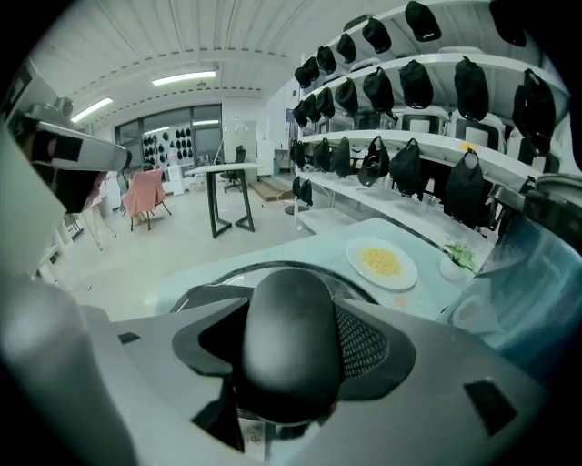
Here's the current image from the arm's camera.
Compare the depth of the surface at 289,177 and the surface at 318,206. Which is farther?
surface at 289,177
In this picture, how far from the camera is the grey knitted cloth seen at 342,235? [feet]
no grey knitted cloth in view
